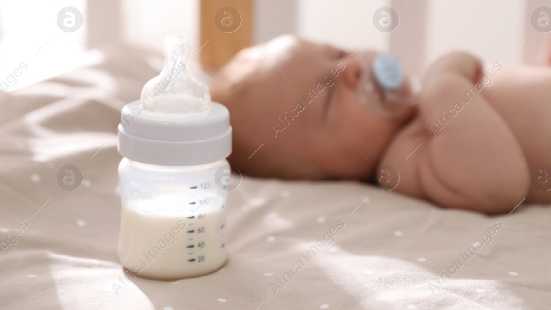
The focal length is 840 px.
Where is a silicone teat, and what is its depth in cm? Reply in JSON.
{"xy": [176, 84], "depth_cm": 44.5}
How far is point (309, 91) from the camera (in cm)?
61.8
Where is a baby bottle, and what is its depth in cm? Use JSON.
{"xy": [173, 174], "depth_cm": 44.0}
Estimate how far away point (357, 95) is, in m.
0.619
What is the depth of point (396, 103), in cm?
63.8
